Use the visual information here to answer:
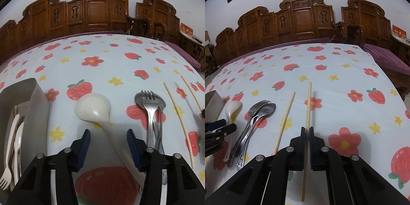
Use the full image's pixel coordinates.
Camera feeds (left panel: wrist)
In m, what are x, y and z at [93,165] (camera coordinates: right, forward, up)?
(-0.012, 0.102, -0.078)

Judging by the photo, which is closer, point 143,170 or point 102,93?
point 143,170

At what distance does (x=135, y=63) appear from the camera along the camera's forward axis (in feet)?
0.769

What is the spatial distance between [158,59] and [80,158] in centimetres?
34.6

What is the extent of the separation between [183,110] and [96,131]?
6.85 inches

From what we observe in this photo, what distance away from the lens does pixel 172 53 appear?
13.22 inches

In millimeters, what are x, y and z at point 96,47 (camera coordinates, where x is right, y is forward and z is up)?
(-23, 301, 194)

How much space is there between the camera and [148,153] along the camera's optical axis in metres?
0.066

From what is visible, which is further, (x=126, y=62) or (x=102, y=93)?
(x=126, y=62)

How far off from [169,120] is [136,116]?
0.064 meters

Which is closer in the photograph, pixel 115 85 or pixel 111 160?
pixel 111 160

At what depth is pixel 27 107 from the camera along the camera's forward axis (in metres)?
0.151

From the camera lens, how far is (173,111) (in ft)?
0.478

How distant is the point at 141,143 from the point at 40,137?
0.402ft

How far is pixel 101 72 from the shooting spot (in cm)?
20.8

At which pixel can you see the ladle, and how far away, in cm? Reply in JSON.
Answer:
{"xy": [93, 109], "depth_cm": 13.2}

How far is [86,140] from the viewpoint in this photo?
101 millimetres

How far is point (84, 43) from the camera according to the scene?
0.331 metres
